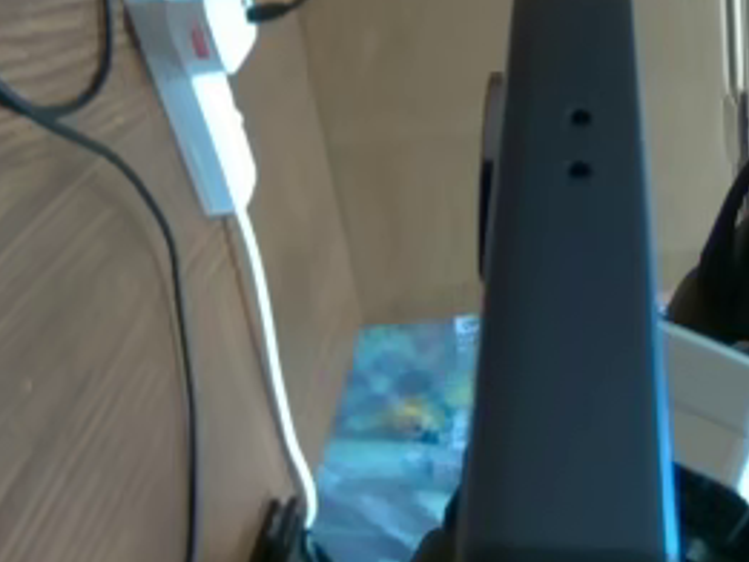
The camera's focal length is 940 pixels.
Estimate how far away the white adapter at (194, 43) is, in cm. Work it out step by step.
Actual span ≈ 6.3 cm
Opposite edges: (148, 61), (250, 23)
Span in pixels = √((250 - 148)² + (61 - 23)²) = 109 px
Depth = focal length · actual span / span in pixels = 940 · 6.3 / 109 = 54.3 cm
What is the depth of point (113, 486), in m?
0.446
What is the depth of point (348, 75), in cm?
95.3
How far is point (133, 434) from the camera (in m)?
0.472
